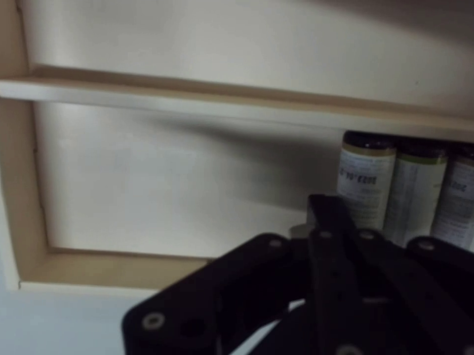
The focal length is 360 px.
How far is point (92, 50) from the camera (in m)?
0.152
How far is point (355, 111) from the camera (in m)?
0.162
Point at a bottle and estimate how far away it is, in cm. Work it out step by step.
Pixel: (364, 183)
Endpoints: (337, 177), (390, 185)
Apparent size = √((390 − 337)² + (185 − 177)²) = 54 px
True size ≈ 2.3 cm
Depth = focal length × true size / apparent size = 360 × 2.3 / 54 = 15.3 cm
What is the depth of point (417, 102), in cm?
17.0
